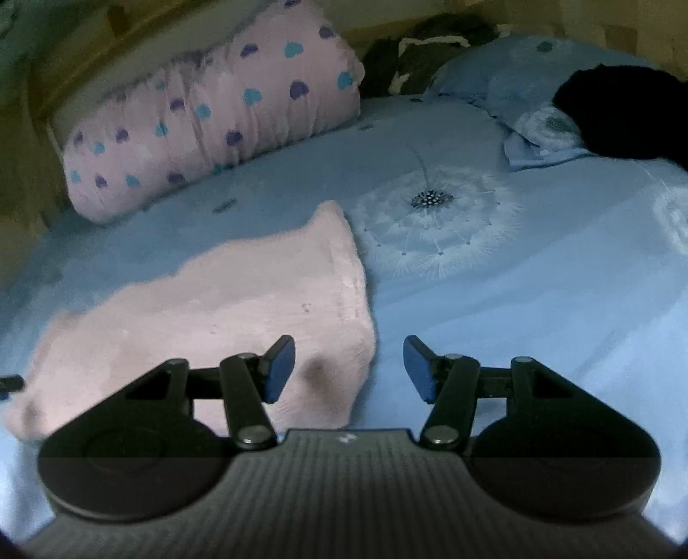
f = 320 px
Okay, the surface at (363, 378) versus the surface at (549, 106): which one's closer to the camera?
surface at (363, 378)
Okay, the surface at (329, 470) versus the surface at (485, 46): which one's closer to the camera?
surface at (329, 470)
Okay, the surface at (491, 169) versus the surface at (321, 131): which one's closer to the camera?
surface at (491, 169)
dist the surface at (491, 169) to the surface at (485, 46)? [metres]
0.589
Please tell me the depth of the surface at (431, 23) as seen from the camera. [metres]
0.859
